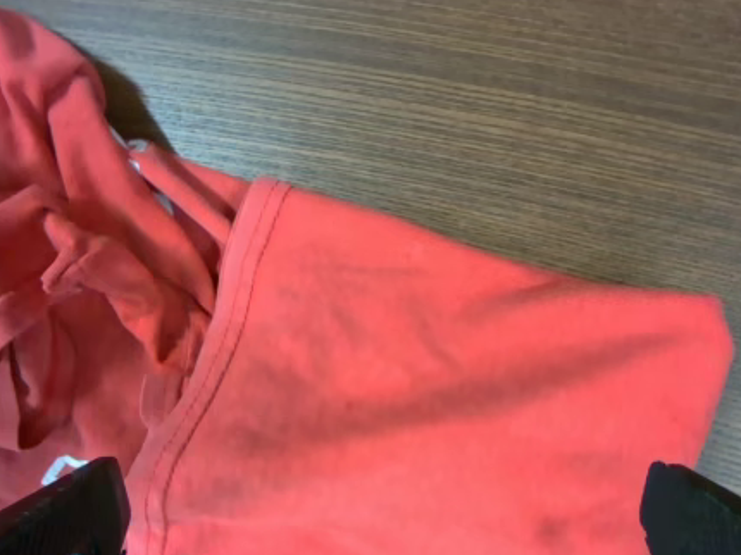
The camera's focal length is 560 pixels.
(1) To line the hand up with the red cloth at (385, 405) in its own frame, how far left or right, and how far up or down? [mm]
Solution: Left by 5 mm / down by 73 mm
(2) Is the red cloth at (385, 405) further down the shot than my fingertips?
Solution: No
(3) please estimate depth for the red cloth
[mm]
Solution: About 234 mm
